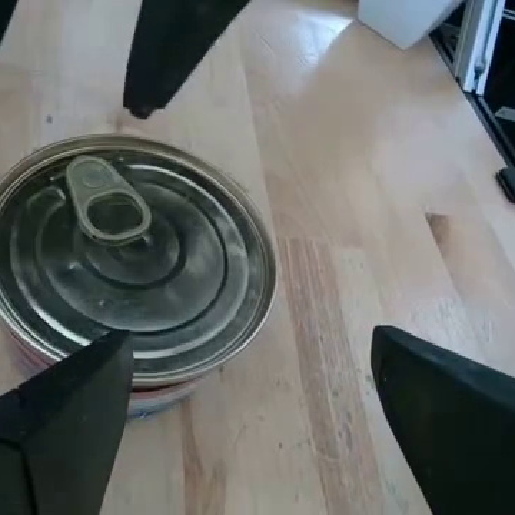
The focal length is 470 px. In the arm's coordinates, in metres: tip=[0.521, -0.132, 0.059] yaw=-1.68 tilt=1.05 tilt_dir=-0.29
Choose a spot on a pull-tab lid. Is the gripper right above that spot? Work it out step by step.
Pull-tab lid: at (109, 215)
Spot straight below the gripper: (228, 370)
Offset right in the image ≈ -0.037 m
Offset up in the image ≈ 0.041 m
Image right, in the arm's axes = (cos(yaw), sin(yaw)) = (cos(-1.68), sin(-1.68)) = (-0.109, -0.994)
Image up, in the arm's axes = (-sin(yaw), cos(yaw)) = (0.994, -0.109)
Move = offset right × image right + offset up × image up = -0.037 × (-0.109, -0.994) + 0.041 × (0.994, -0.109) = (0.045, 0.032) m
Goal = tip + move = (0.521, -0.132) + (0.045, 0.032) = (0.566, -0.100) m
Length of the move = √(0.045² + 0.032²) = 0.055 m
Lined up (within 0.02 m)? 0.055 ≥ 0.02, so no
